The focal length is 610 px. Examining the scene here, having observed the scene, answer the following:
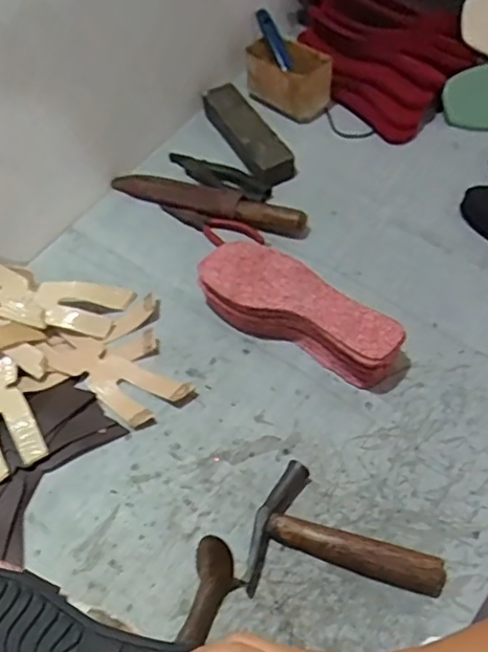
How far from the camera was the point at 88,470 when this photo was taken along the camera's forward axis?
650 mm

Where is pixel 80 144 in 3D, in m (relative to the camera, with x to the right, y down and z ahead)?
(-0.218, -0.228, 0.889)

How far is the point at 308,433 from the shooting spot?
661 millimetres

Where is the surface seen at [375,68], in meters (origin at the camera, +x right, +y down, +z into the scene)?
(0.186, -0.350, 0.998)

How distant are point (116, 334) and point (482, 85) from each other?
0.62 meters

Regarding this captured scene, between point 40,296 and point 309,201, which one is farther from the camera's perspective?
point 309,201

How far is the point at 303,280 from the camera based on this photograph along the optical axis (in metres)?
0.73

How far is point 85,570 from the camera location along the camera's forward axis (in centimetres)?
57.4

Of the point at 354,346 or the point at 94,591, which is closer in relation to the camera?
the point at 94,591

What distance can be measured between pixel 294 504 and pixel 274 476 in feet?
0.13

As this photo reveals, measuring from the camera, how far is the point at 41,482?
638 millimetres

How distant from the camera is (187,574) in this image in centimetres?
56.0

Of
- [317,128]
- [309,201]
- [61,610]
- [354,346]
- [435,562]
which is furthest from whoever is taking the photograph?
[317,128]

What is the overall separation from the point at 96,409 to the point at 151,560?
7.50 inches

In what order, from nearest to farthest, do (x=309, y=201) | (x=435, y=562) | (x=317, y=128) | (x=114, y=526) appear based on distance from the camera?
(x=435, y=562) < (x=114, y=526) < (x=309, y=201) < (x=317, y=128)

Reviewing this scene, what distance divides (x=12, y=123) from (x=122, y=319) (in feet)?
0.84

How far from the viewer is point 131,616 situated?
1.773 feet

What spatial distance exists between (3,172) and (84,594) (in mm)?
518

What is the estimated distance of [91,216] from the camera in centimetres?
90.3

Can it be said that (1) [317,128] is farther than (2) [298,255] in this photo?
Yes

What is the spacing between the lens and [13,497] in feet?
2.02

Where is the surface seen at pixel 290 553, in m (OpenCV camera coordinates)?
(0.047, 0.225, 0.574)

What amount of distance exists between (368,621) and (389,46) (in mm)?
811
